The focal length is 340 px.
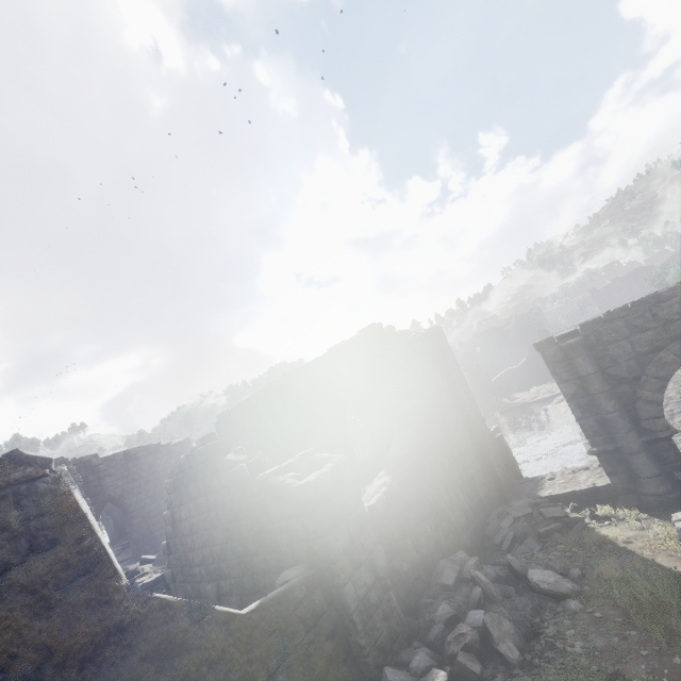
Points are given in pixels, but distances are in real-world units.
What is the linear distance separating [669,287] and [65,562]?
14775 mm

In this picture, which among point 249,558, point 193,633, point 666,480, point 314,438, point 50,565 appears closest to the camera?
point 50,565

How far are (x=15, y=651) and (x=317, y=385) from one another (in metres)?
15.9

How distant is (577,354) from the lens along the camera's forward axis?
10828mm

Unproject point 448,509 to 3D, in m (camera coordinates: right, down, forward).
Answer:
(3.24, 5.07, 10.23)

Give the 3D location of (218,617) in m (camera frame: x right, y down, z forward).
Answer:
(-1.68, 3.83, 4.71)

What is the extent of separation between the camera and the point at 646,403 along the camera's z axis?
33.2 feet

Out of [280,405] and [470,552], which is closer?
[470,552]

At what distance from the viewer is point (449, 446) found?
1224 centimetres

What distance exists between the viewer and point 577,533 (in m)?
9.19

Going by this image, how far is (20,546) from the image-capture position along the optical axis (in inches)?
146

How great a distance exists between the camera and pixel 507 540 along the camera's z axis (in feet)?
33.1

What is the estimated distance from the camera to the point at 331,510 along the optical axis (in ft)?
21.3

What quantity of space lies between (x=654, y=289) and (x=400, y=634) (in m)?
91.1

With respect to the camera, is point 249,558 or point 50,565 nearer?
point 50,565

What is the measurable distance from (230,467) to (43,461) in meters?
4.53

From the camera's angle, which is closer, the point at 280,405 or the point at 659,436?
the point at 659,436

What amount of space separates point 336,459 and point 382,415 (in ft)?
31.7

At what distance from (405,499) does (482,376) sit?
152 ft

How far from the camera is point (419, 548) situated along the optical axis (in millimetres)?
8562

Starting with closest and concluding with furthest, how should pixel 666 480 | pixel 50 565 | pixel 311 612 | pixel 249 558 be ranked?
pixel 50 565 < pixel 311 612 < pixel 249 558 < pixel 666 480

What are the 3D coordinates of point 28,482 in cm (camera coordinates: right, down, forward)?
(-365, 166, 398)

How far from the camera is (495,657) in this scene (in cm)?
597
